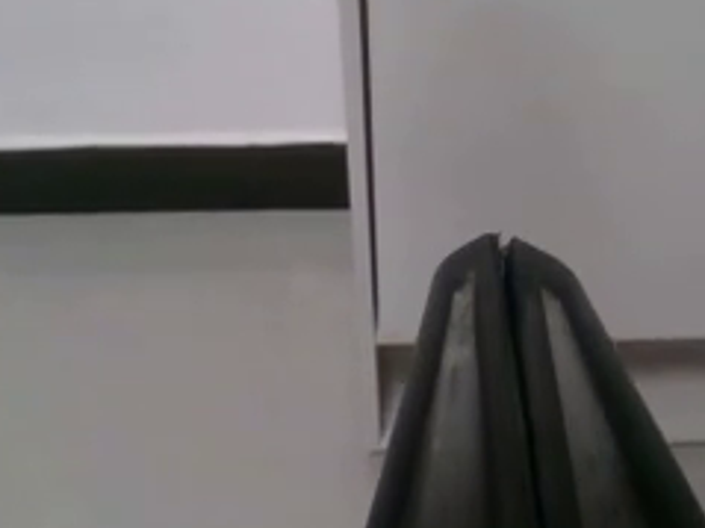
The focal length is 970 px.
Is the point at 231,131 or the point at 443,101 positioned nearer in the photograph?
the point at 443,101

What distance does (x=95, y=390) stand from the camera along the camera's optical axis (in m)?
0.81

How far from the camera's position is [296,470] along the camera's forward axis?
753mm

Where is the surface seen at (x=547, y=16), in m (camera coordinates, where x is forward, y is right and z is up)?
(0.476, 0.096, 0.123)

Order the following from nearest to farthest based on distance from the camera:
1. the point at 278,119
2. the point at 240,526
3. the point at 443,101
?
the point at 443,101, the point at 240,526, the point at 278,119

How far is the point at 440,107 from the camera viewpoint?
0.51 metres

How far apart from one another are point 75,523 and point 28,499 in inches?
1.76

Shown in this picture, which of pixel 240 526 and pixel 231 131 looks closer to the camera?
pixel 240 526

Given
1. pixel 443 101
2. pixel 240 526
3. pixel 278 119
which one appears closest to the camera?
pixel 443 101

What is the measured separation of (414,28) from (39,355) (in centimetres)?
49.9

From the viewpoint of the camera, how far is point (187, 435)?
778 mm

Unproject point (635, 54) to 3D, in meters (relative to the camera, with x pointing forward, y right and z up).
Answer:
(0.492, 0.146, 0.108)

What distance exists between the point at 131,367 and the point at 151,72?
0.25m

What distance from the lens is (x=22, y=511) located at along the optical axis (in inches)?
29.08

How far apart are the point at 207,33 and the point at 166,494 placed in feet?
1.24

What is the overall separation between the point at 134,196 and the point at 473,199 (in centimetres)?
45.2

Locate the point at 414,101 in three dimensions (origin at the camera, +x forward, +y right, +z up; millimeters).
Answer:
(511, 33, 85)

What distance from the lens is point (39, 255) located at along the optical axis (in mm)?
900

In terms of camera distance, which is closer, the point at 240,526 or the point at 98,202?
the point at 240,526

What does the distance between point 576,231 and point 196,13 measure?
39.4 centimetres

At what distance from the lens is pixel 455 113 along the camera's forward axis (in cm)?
51.6

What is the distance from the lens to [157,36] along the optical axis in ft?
2.69

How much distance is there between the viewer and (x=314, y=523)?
0.72 m
